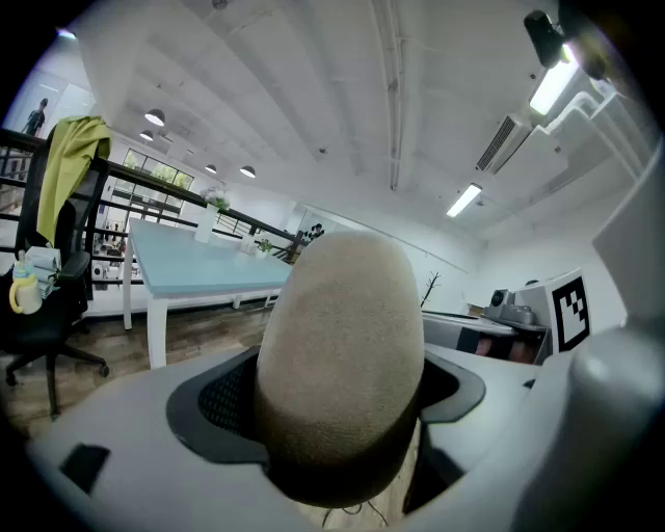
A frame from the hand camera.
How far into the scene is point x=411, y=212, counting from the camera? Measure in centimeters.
365.4cm

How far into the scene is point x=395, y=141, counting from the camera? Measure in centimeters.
228.9cm

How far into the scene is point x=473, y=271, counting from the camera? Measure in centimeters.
311.6cm

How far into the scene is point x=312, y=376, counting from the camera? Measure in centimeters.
7.2cm

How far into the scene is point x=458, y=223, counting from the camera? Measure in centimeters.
328.9cm

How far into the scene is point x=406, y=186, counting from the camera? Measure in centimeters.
358.3cm

